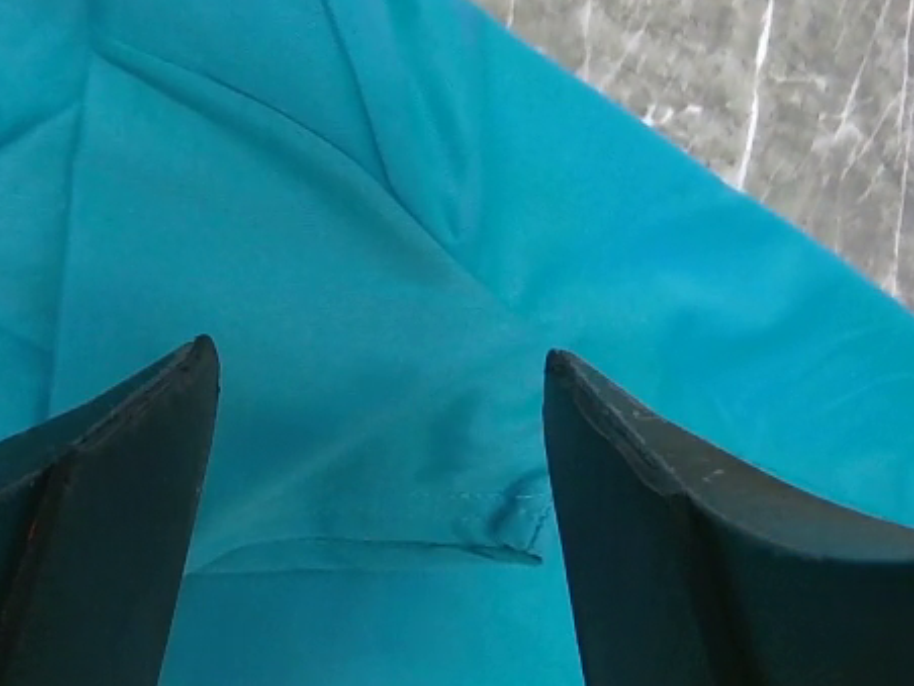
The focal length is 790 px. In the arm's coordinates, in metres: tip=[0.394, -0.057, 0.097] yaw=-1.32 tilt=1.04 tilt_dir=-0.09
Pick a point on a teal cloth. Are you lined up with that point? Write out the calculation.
Teal cloth: at (154, 104)
Spot straight below the gripper: (259, 351)
Gap right in the picture ~ -0.029 m
Gap up in the picture ~ 0.062 m
Picture right, in the arm's axes = (cos(yaw), sin(yaw)) = (cos(-1.32), sin(-1.32)) = (0.248, -0.969)
Picture up, in the arm's axes = (-sin(yaw), cos(yaw)) = (0.969, 0.248)
Move = gap right * picture right + gap up * picture up = -0.029 * (0.248, -0.969) + 0.062 * (0.969, 0.248) = (0.053, 0.043) m
Goal = tip + move = (0.394, -0.057) + (0.053, 0.043) = (0.447, -0.014) m
Length of the move = sqrt(0.053**2 + 0.043**2) = 0.068 m
Lined up (within 0.02 m)? 0.068 >= 0.02, so no
